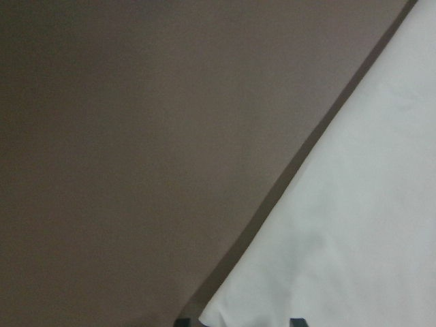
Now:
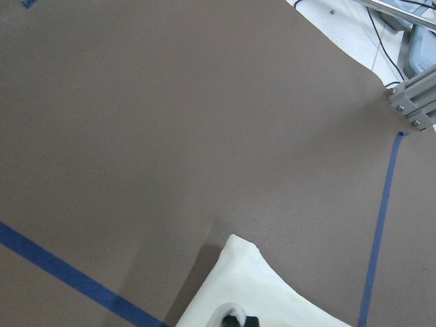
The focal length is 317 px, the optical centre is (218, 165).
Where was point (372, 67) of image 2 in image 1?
out of view
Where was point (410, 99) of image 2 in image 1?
out of view
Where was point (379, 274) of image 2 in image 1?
out of view
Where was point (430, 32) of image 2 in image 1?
out of view
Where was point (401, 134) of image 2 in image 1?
out of view
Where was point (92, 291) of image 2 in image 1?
out of view
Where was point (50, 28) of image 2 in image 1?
out of view
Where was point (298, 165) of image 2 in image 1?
out of view
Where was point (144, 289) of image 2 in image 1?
out of view
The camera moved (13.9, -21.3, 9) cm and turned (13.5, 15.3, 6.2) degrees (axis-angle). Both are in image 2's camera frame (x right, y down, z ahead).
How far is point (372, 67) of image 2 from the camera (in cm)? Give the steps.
Same point in image 1: out of view, so can't triangulate
Estimated depth ~ 66.2 cm
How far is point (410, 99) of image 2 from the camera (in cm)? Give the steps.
Same point in image 1: out of view, so can't triangulate
Estimated depth ~ 41.5 cm
